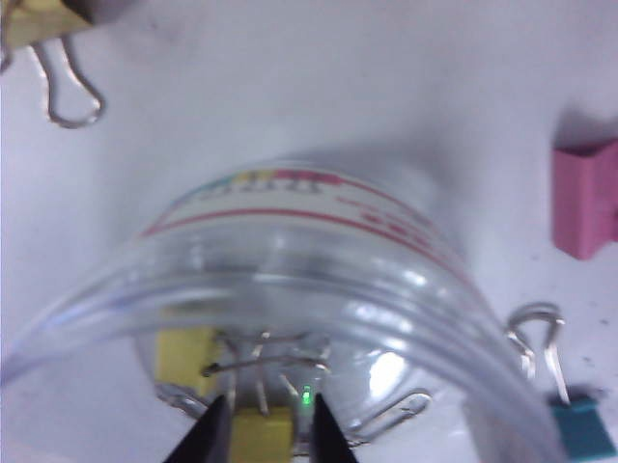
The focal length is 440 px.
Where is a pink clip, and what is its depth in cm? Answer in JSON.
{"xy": [589, 197], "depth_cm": 9.9}
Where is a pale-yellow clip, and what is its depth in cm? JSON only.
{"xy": [263, 430], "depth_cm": 13.2}
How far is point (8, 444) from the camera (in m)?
0.151
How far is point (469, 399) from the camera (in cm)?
13.4
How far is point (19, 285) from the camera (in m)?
0.126
